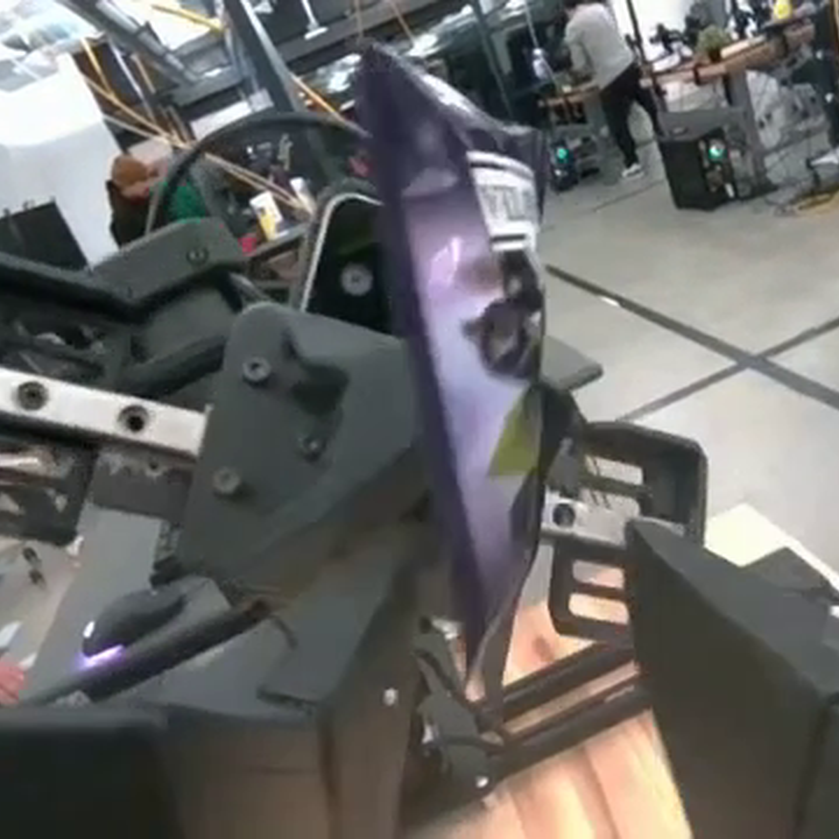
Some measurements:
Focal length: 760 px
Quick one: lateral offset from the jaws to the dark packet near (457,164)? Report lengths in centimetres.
Left: 1.1 cm
